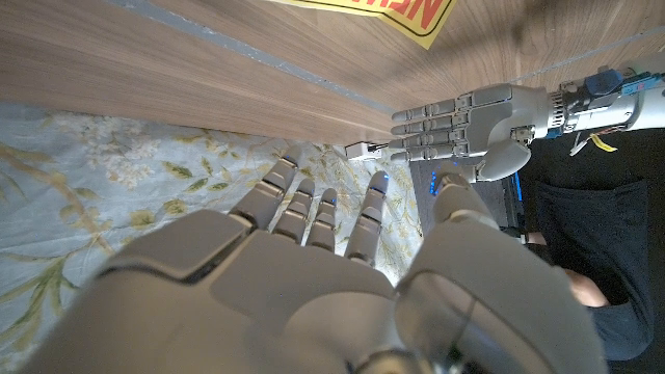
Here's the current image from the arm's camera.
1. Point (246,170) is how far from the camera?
50.9 centimeters
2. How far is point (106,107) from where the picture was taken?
34.3 centimeters
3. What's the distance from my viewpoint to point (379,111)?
54.8 centimeters
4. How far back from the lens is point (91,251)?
33.8 centimeters
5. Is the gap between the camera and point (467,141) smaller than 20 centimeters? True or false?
false
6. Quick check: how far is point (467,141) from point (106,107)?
53.5 centimeters
